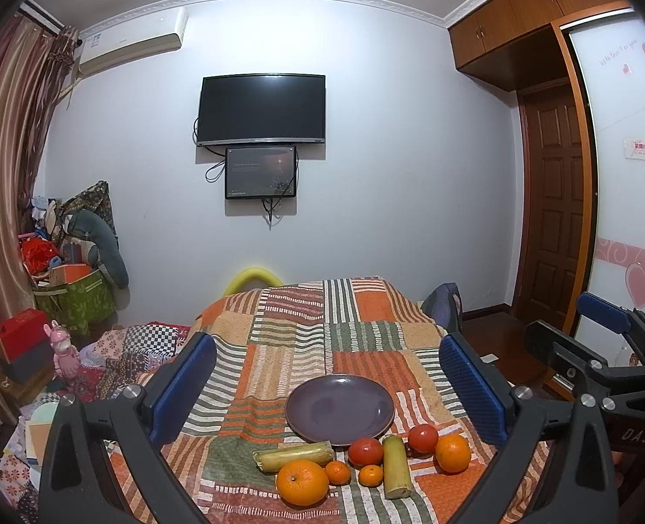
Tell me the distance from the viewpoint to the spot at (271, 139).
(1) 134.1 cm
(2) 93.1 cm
(1) 134.1 cm
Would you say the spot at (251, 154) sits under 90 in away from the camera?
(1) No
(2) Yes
(2) Yes
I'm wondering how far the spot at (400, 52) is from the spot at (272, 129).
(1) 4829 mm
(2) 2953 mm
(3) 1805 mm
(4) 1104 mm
(4) 1104 mm
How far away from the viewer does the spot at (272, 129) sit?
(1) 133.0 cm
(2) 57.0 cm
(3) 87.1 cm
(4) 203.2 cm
(1) 133.0 cm
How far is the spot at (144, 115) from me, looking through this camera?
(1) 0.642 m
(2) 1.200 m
(2) 1.200 m
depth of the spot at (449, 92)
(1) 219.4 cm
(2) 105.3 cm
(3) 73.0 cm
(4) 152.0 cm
(4) 152.0 cm
